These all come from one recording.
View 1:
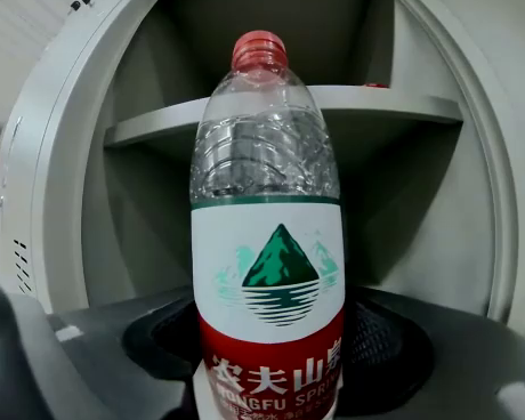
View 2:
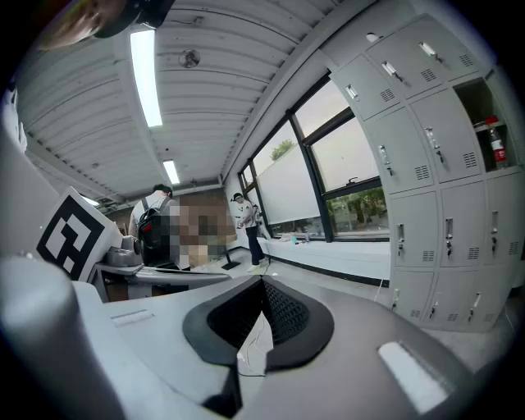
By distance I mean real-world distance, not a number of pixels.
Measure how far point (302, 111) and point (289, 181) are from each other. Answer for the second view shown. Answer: About 105.7 centimetres.
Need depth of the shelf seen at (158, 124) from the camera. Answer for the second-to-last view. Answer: Depth: 10.9 centimetres.
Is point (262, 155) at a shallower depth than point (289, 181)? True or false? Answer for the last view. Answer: False
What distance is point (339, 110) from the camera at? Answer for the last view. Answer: Approximately 103.5 centimetres.
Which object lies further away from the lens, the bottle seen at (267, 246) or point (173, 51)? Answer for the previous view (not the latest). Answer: Point (173, 51) sits farther back.
